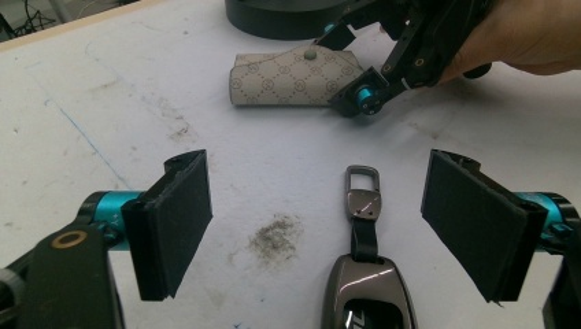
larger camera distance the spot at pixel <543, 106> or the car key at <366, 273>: the spot at pixel <543, 106>
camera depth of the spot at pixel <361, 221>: 16.8 centimeters
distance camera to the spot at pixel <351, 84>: 21.5 centimeters
